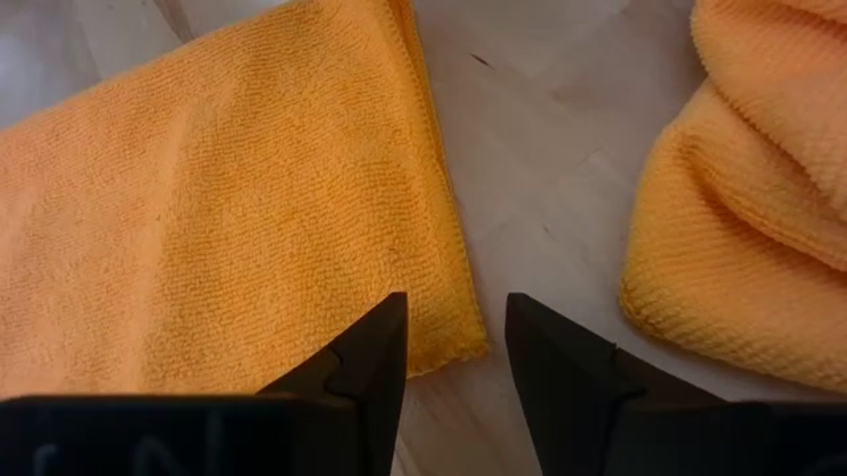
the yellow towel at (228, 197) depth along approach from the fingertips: 4.8 cm
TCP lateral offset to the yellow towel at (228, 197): left: 7.9 cm
